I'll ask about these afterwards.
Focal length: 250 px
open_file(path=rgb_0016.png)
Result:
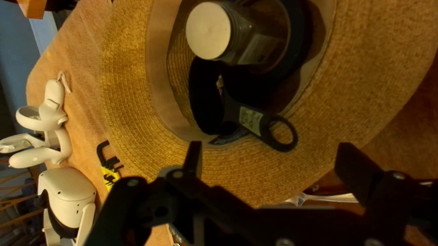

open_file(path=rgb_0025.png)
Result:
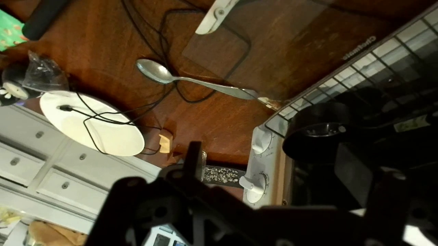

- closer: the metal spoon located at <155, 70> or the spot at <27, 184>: metal spoon located at <155, 70>
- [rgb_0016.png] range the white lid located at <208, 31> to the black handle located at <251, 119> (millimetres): 76
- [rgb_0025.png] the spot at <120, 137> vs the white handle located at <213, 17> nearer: white handle located at <213, 17>
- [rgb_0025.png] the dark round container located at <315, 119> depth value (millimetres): 265
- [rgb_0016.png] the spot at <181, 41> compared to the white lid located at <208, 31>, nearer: white lid located at <208, 31>
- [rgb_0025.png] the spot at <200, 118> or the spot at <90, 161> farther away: spot at <90, 161>
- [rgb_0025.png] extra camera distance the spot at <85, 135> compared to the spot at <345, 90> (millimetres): 289
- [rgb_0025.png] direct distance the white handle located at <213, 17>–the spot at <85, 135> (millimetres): 460
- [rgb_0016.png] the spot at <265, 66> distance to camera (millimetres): 259
